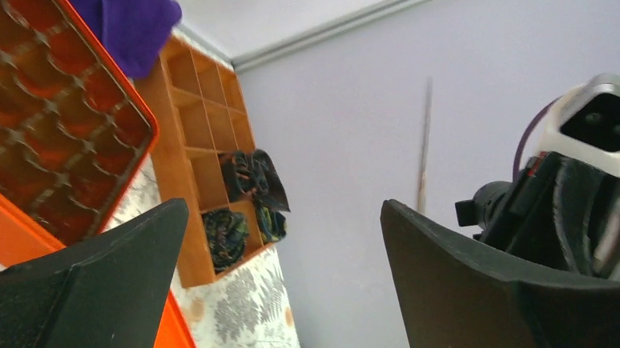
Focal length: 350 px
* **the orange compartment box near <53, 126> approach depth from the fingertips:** 122 mm
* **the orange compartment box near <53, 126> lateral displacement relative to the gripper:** 193 mm left
